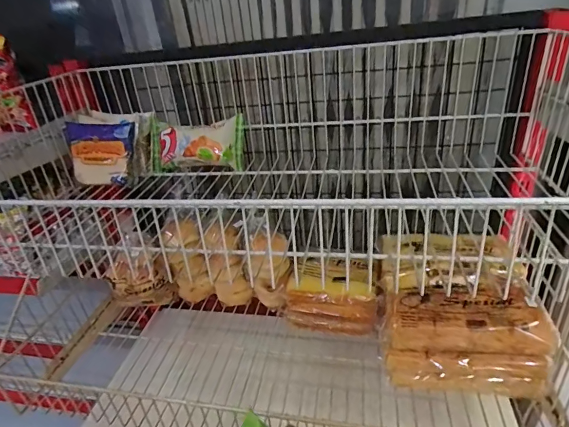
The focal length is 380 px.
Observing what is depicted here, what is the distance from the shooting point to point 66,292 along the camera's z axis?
0.859 metres

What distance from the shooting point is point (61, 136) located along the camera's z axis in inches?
28.79

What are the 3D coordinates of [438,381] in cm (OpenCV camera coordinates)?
(24.0, 26.3, 61.1)

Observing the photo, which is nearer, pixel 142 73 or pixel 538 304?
pixel 538 304

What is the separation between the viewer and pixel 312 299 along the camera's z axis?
72.2 cm

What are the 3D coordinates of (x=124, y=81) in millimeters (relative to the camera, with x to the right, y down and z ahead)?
(-323, -266, 766)

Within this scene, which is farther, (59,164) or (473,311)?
(59,164)

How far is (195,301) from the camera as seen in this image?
32.81 inches

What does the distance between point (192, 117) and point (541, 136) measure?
64.7cm

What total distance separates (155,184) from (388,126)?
46.2 centimetres

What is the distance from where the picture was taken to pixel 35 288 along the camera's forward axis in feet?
2.514

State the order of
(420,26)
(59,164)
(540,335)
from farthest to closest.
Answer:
(420,26) → (59,164) → (540,335)

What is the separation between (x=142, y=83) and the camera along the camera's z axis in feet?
2.538

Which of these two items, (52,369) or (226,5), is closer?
(52,369)

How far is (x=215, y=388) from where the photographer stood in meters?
0.669

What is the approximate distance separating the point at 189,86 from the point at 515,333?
28.01 inches

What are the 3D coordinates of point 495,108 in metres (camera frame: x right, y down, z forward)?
(0.362, -0.180, 0.674)

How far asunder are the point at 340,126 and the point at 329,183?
4.62 inches

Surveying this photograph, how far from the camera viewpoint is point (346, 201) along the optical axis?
1.203ft

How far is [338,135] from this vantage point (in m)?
0.733

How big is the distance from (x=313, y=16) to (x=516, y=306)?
69.3cm

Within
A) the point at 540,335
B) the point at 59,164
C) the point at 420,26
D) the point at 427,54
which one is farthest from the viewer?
the point at 420,26

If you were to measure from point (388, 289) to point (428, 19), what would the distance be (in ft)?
1.883
